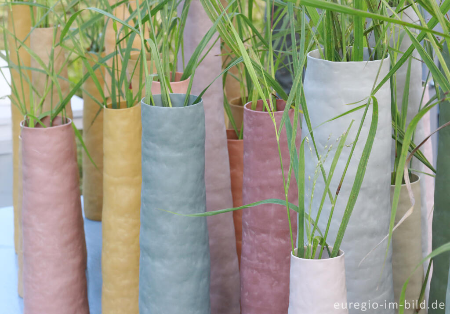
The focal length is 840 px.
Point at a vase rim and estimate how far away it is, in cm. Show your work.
Position in the image: (317, 58)
Endpoints: (307, 56), (388, 60)
Size in the image = sqrt((388 - 307)^2 + (60 - 56)^2) = 81 px
Real size ≈ 10.0 cm
Depth = focal length * real size / size in the image = 840 * 10.0 / 81 = 103.7 cm
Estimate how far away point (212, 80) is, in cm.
125.4
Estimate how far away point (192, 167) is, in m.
1.10
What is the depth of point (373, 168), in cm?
100.8
